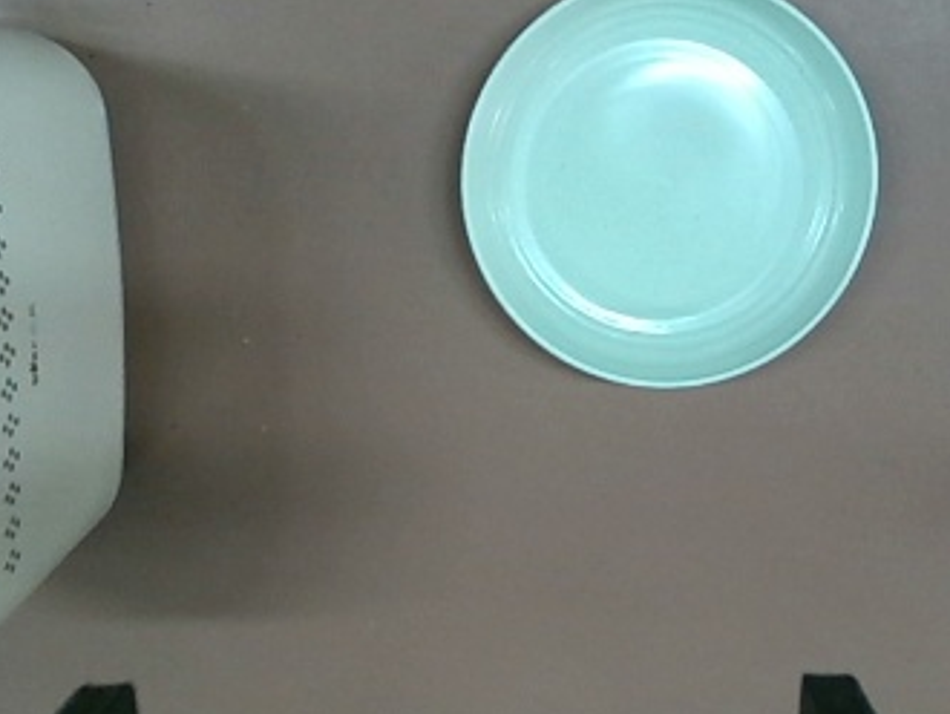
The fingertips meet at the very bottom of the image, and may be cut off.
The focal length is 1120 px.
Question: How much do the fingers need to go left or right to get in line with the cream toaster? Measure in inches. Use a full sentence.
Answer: For the fingers to line up with the cream toaster, the hand should shift 7.4 inches to the left.

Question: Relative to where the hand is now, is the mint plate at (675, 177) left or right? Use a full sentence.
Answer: Horizontally, the mint plate is offset from the gripper to the right.

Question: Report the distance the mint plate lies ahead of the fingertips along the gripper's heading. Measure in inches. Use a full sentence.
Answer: Along where the gripper points, the separation between its tips and the mint plate is 15.4 inches.

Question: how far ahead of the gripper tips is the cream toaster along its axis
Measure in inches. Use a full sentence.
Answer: Moving straight along its axis, the tool tip reaches the level of the cream toaster after 10.2 inches.

